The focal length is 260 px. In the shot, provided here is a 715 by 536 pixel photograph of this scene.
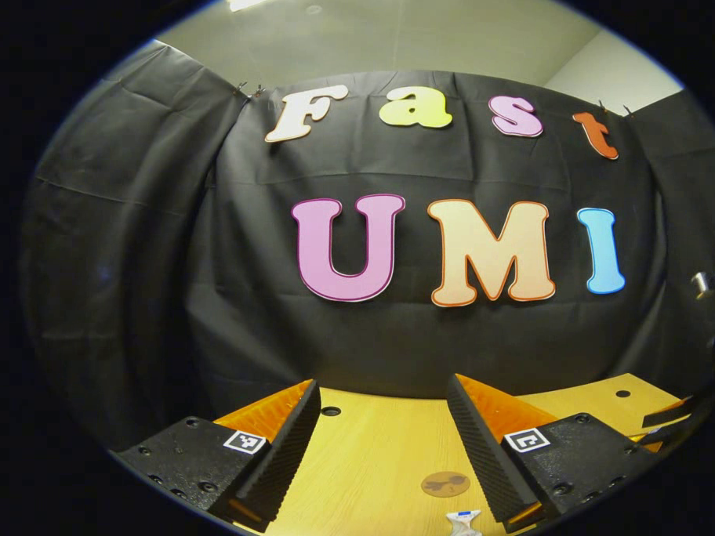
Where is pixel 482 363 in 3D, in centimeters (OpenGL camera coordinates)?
(32.7, -29.1, -56.5)

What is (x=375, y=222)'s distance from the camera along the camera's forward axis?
61.7 centimetres

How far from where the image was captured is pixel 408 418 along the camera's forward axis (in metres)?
0.507

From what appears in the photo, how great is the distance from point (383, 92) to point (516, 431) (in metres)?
1.043

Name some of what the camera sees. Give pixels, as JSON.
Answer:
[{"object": "toothpaste", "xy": [462, 529]}]

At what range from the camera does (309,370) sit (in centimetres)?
67.4

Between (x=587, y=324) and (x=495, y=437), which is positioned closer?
(x=495, y=437)

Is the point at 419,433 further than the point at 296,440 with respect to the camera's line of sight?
Yes

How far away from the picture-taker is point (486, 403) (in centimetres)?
9.6

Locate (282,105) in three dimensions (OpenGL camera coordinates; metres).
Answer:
(-0.341, 0.775, -0.818)

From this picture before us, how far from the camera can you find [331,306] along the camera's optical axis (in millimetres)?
647

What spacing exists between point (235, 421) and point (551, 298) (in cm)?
72.1

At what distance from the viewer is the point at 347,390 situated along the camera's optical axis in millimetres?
651

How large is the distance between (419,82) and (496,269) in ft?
2.722

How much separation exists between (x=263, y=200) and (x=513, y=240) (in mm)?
730

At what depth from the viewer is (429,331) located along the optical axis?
1.963ft

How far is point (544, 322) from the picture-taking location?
1.708 feet

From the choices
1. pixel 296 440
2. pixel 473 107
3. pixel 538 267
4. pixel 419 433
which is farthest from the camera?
pixel 473 107
